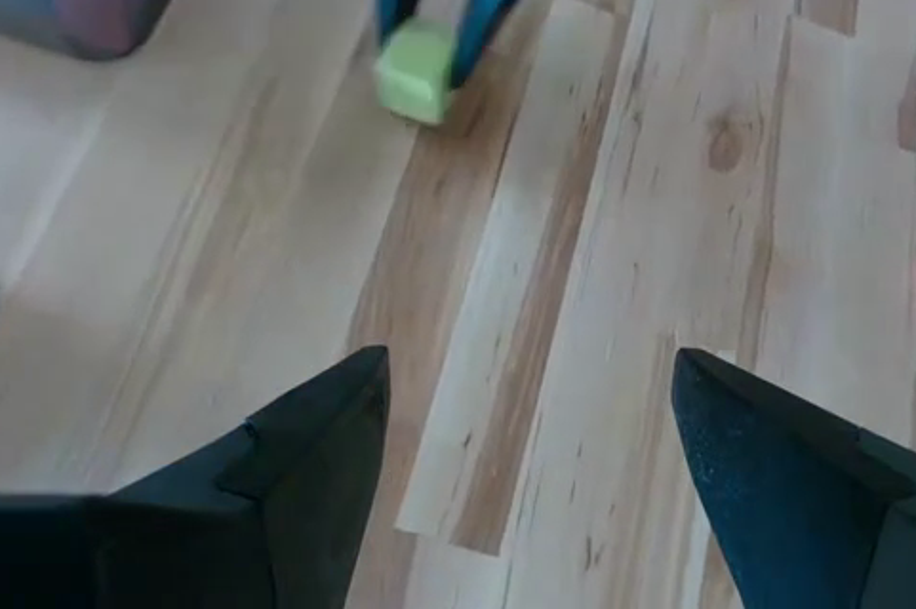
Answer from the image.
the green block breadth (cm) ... 3.1
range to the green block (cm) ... 26.9
